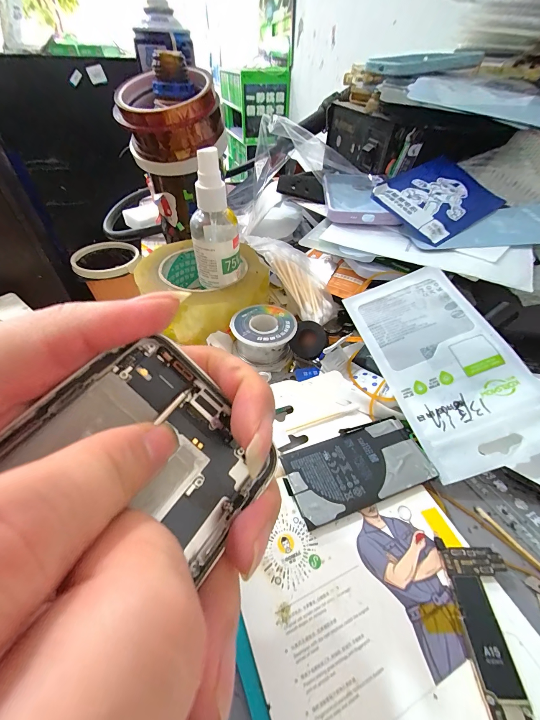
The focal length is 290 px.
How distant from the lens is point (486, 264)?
0.767ft

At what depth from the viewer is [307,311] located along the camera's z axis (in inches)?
9.98

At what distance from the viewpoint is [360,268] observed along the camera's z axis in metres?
0.256

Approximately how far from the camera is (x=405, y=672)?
0.121 meters

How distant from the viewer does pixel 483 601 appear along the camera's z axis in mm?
134

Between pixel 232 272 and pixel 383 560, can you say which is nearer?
pixel 383 560

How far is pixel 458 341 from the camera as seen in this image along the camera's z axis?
20.1 cm

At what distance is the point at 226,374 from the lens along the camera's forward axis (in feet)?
0.330

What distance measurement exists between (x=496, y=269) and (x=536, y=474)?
0.511 feet

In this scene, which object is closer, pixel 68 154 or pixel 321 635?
pixel 321 635

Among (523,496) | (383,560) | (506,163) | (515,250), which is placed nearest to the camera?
(383,560)

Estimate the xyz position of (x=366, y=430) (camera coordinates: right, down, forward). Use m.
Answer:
(0.065, 0.047, 0.193)

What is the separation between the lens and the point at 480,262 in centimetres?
23.6

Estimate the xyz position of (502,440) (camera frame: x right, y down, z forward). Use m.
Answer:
(0.140, 0.048, 0.172)

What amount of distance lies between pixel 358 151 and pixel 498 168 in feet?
0.615

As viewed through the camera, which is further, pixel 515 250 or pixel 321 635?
pixel 515 250

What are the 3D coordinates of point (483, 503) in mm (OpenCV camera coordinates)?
(131, 88, 176)

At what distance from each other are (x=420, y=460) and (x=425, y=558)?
5.2 centimetres

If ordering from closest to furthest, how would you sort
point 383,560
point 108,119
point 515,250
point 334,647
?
point 334,647, point 383,560, point 515,250, point 108,119

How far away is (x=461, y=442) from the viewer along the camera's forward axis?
0.179 m

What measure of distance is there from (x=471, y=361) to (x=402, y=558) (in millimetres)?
132

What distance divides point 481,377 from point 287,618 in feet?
0.589

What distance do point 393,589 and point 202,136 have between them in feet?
1.210
